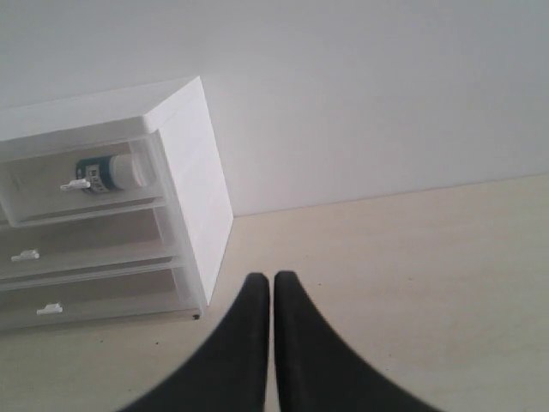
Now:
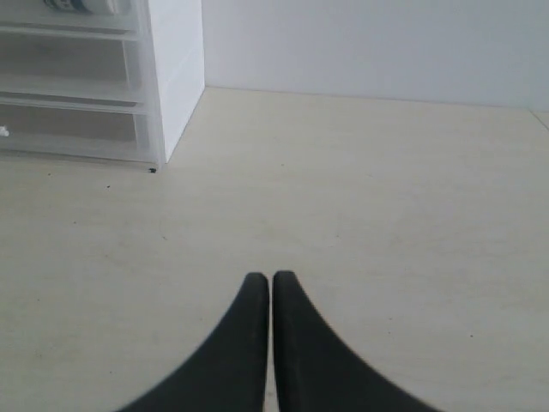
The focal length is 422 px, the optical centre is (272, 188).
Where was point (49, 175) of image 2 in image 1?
[101, 342]
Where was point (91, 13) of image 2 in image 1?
[122, 190]
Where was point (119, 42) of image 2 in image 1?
[150, 210]
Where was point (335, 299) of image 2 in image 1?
out of view
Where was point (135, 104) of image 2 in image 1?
[172, 258]
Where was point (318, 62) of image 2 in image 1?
[333, 173]
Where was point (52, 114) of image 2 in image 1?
[99, 283]
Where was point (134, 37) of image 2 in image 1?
[162, 202]
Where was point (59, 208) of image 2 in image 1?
[113, 377]
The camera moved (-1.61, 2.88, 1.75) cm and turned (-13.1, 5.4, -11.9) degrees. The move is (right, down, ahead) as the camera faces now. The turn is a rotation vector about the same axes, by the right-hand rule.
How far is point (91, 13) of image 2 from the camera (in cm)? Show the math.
Match in image 1: (122, 190)
Lens distortion: small
With the camera's turn undone = (122, 190) rotated by (13.1, -5.4, 11.9) degrees = (83, 52)
Parallax in y = 52 − 13 = 39 px
Pixels from centre = 52 − 188 = -136 px
Depth = (focal length × move down − pixels from centre × move ahead) ÷ parallax = (422 × 2.88 − (-136) × 1.75) ÷ 39 = (1215.36 − (-238)) ÷ 39 = 1453.36 ÷ 39 = 37.3 cm
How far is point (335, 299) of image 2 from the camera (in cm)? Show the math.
Match in image 1: out of view, so can't triangulate
Depth ≈ 33.9 cm
